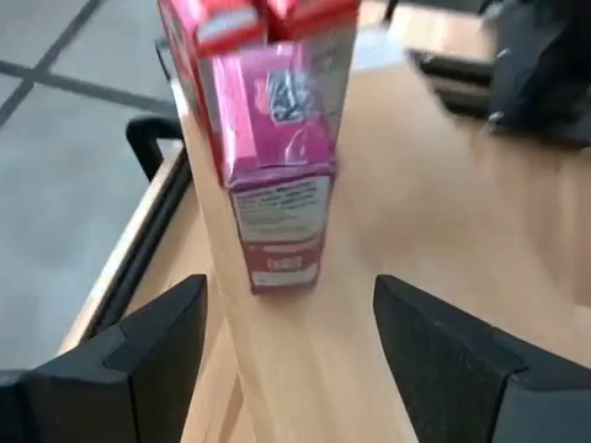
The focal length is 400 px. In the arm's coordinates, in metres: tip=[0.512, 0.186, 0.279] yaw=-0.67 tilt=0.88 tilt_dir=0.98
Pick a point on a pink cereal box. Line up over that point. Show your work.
Pink cereal box: pixel (276, 172)
Going straight down, the gripper lands at: (301, 377)
Offset right in the image ≈ -0.004 m
Offset up in the image ≈ 0.047 m
Image right, in the arm's axes = (cos(yaw), sin(yaw)) = (cos(-0.67), sin(-0.67)) = (0.784, -0.621)
Image up, in the arm's axes = (-sin(yaw), cos(yaw)) = (0.621, 0.784)
Move = offset right × image right + offset up × image up = -0.004 × (0.784, -0.621) + 0.047 × (0.621, 0.784) = (0.026, 0.039) m
Target = tip + move = (0.512, 0.186) + (0.026, 0.039) = (0.538, 0.225) m
Distance to move = √(0.026² + 0.039²) = 0.047 m
Already lined up (within 0.02 m)? 0.047 ≥ 0.02, so no
